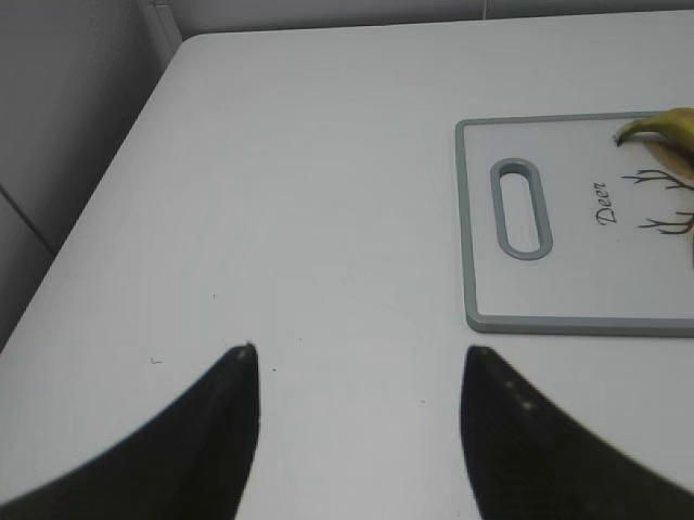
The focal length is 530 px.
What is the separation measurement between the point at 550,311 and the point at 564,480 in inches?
13.02

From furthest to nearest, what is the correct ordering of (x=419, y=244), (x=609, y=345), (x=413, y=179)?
(x=413, y=179), (x=419, y=244), (x=609, y=345)

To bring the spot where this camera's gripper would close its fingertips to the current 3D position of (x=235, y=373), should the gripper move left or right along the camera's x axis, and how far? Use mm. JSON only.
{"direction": "left", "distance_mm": 24}

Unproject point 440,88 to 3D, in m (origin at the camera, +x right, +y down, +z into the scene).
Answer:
(0.097, -0.168, 0.574)

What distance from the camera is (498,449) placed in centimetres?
9.4

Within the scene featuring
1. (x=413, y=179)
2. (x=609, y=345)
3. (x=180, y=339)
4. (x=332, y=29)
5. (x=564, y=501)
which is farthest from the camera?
(x=332, y=29)

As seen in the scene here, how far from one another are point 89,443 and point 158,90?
431mm

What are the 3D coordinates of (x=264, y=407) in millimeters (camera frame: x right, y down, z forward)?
(-59, 112, 365)

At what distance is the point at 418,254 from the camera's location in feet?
1.422

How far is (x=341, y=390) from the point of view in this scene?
0.365m

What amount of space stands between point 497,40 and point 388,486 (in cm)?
50.5

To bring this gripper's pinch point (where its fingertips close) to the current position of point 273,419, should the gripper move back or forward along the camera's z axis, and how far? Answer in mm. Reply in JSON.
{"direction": "forward", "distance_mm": 238}

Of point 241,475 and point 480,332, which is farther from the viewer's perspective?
point 480,332

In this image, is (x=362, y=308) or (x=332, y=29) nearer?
(x=362, y=308)

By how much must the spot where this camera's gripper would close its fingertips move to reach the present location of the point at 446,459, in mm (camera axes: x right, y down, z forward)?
(56, 100, 208)

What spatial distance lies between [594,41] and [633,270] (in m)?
0.320

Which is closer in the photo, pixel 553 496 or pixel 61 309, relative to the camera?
pixel 553 496

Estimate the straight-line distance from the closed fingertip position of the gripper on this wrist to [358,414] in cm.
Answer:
24.7

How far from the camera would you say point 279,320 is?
1.341 feet

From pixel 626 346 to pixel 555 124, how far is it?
0.232 meters

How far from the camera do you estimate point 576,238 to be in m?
0.417

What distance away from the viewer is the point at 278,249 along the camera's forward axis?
1.494ft

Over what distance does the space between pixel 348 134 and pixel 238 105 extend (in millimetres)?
146

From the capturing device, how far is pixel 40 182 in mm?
525

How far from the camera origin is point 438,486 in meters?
0.319

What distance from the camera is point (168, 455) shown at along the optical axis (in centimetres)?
7.6

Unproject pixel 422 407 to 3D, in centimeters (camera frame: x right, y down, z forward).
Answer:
(4.7, 10.8, 35.0)
